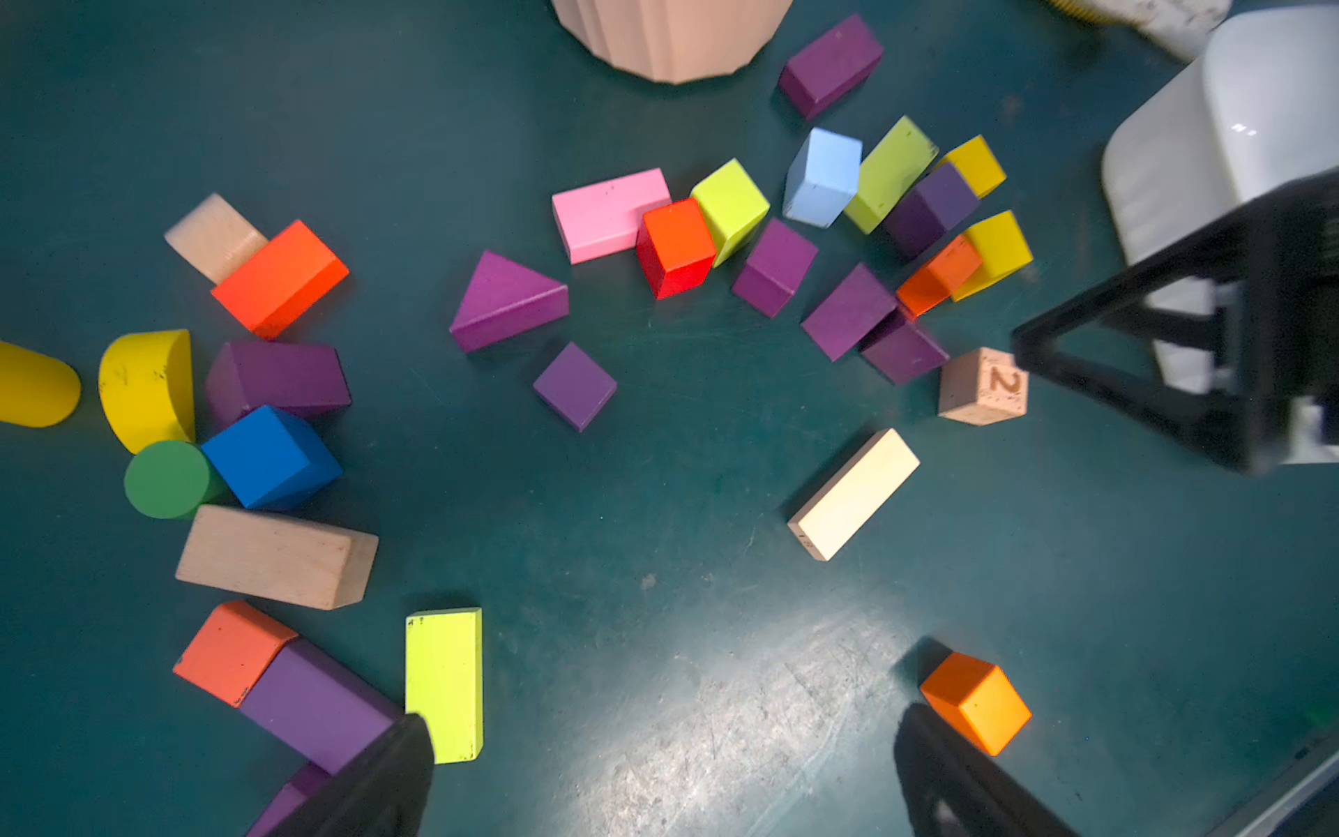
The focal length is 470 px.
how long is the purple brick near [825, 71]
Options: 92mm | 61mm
61mm
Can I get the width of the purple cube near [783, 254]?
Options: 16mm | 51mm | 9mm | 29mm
29mm
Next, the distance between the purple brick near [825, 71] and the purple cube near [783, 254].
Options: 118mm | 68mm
118mm
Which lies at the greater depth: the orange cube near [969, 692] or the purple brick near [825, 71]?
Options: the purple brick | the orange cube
the purple brick
